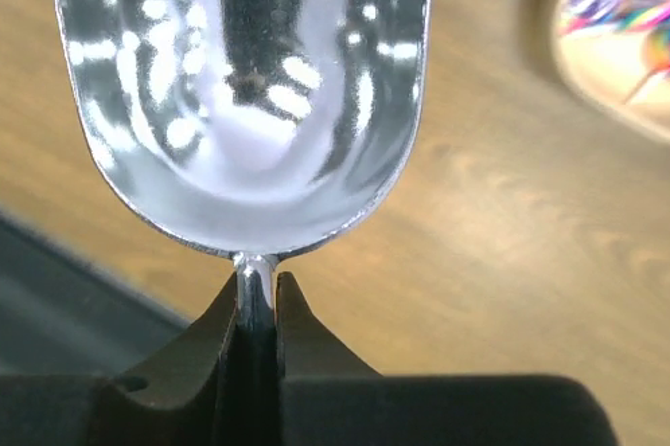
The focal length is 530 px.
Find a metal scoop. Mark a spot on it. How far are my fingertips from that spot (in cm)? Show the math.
Where the fingertips would meet: pixel (263, 284), depth ~ 14.9 cm
Metal scoop: pixel (244, 27), depth ~ 8.8 cm
Ahead = object depth - fingertip depth = 8.8 - 14.9 = -6.1 cm
Right of the fingertips ~ -0.1 cm
Down from the fingertips ~ -5.1 cm
Straight-line distance = sqrt(ahead**2 + right**2 + down**2) = sqrt((-6.1)**2 + (-0.1)**2 + (-5.1)**2) = 8.0 cm
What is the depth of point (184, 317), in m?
0.370
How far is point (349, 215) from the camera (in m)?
0.097
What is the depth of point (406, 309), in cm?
32.7
